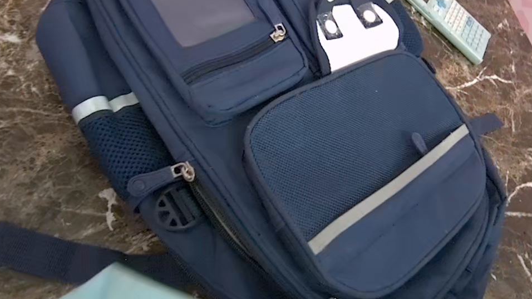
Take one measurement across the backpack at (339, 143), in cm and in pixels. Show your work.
Physical span ≈ 41.6 cm
Edge pixels: (44, 57), (503, 192)
Apparent span = sqrt((503 - 44)^2 + (192 - 57)^2) = 478 px
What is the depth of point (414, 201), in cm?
30.5
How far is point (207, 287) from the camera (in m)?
0.255
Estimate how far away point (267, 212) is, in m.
0.259
